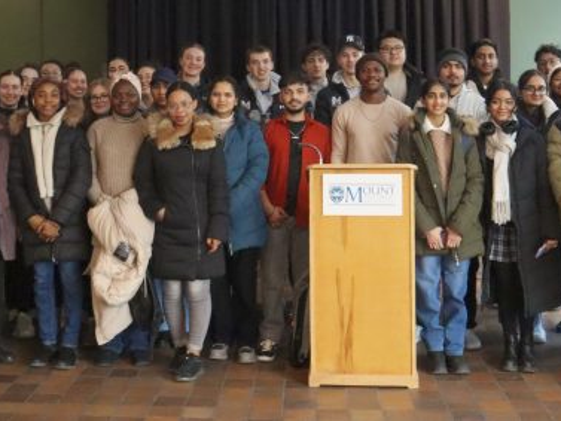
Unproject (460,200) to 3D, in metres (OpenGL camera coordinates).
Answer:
(0.80, 0.05, -3.95)

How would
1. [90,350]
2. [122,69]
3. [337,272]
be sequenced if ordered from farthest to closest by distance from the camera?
[122,69] > [90,350] > [337,272]

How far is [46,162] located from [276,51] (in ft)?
12.3

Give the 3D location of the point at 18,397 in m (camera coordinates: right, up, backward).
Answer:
(-1.12, -0.80, -3.65)

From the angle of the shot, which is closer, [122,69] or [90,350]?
[90,350]

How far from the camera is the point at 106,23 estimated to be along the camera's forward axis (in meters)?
7.65

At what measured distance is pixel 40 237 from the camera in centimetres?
407

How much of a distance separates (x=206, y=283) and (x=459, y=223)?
117 centimetres

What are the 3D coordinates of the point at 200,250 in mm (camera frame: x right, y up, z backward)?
(-367, -183, -3953)

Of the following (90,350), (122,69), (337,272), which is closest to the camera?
(337,272)

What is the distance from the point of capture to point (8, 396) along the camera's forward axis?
145 inches

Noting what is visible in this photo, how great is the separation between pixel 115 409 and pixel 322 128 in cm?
169

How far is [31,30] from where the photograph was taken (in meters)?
7.69

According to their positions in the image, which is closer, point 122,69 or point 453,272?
point 453,272

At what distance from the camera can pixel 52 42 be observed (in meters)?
7.69

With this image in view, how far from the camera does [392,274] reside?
3714 millimetres

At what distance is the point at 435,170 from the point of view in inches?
155

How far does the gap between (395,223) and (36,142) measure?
67.5 inches

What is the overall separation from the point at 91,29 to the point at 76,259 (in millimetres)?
4059

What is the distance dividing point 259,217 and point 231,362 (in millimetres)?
731

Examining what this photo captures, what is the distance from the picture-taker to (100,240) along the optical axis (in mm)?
3982

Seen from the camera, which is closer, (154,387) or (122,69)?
(154,387)

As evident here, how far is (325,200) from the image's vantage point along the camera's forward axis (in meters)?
3.69
